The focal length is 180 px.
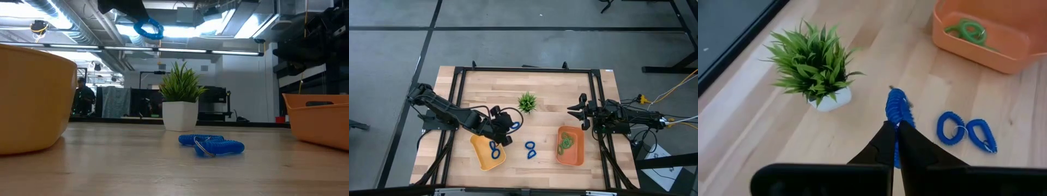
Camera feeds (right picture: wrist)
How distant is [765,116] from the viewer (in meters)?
0.34

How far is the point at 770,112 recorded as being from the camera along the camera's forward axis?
0.35 meters

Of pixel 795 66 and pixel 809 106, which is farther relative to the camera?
pixel 809 106

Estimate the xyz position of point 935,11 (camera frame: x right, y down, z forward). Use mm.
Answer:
(110, -160, 317)

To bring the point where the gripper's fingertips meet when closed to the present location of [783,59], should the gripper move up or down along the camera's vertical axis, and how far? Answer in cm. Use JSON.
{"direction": "up", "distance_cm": 7.2}

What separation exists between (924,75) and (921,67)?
2.1cm

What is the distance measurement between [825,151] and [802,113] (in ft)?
0.29

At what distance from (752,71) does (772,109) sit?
4.75 inches

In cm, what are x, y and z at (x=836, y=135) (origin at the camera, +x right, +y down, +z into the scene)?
(-6.6, 6.3, 31.5)

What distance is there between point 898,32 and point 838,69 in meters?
0.23

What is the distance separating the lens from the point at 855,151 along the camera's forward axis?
30.0cm

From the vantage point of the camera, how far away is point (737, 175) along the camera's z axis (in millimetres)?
299

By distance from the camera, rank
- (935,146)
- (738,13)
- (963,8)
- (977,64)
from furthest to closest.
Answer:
(738,13) > (963,8) > (977,64) > (935,146)

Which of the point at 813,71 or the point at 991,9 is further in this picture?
the point at 991,9

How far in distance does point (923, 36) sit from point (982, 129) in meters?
0.23

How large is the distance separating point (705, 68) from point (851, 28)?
344 mm

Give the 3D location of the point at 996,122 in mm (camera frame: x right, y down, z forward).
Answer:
(210, 39, 301)

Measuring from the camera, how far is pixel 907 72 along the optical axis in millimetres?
361

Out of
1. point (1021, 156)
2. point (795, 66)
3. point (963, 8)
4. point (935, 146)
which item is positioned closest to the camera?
point (935, 146)

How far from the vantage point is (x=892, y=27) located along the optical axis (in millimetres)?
420

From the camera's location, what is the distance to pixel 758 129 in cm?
33.4

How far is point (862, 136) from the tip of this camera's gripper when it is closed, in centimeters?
20.8

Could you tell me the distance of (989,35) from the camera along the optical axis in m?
0.38

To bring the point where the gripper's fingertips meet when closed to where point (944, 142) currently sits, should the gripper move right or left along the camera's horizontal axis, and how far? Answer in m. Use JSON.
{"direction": "right", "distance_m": 0.106}

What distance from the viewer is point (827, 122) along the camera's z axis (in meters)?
0.33

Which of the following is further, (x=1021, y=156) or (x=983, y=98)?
(x=983, y=98)

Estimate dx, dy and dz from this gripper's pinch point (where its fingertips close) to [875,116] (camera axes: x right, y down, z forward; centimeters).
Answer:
(-0.6, 1.1, 21.6)
